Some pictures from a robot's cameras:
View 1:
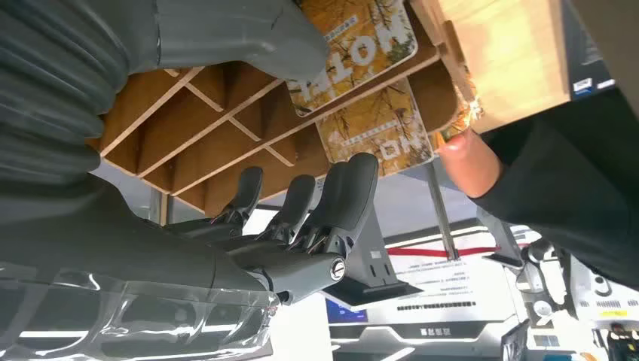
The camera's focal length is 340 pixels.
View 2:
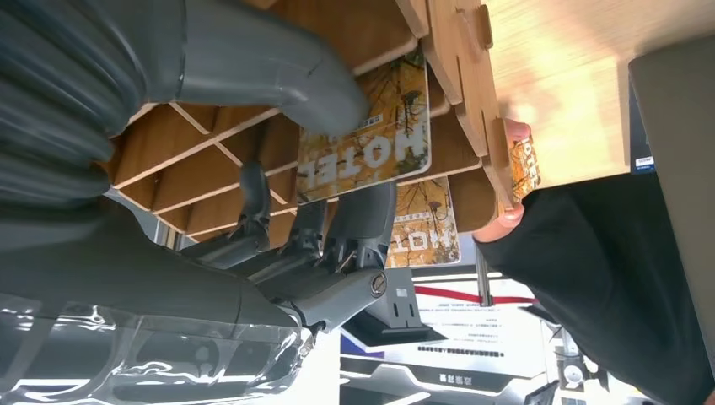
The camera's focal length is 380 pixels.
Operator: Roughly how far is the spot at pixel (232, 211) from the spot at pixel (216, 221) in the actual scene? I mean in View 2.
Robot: 1.9 centimeters
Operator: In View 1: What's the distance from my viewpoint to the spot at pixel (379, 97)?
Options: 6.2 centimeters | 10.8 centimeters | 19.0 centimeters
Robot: 19.0 centimeters
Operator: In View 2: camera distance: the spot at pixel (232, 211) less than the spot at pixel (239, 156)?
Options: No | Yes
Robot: No
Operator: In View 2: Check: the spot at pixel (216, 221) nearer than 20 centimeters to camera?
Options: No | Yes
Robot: No
